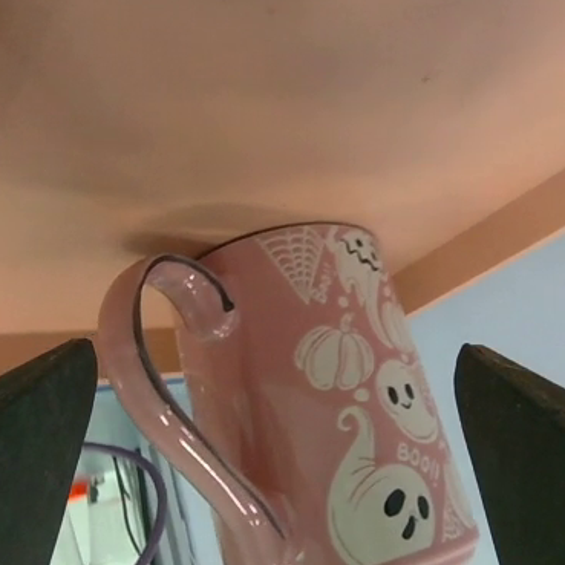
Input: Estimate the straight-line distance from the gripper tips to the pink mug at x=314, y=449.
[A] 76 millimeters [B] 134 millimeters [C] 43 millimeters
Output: C
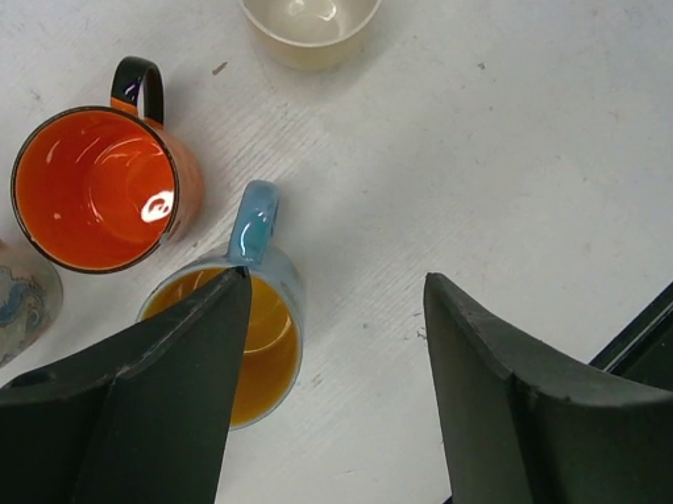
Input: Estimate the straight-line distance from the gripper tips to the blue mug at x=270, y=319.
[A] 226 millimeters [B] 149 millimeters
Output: A
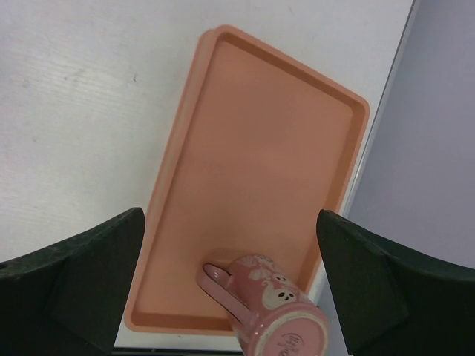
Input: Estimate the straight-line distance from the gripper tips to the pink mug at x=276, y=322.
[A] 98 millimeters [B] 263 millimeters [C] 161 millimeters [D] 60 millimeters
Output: C
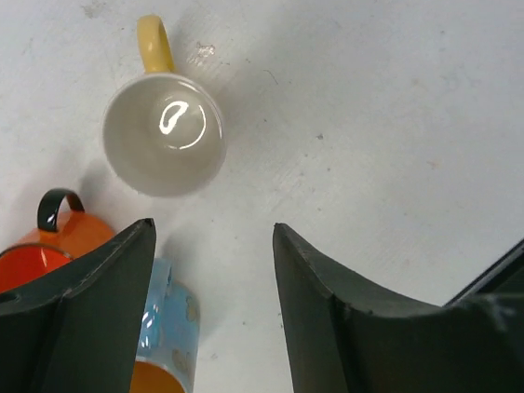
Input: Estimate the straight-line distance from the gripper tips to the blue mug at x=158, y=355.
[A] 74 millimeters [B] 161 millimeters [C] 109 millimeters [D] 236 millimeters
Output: B
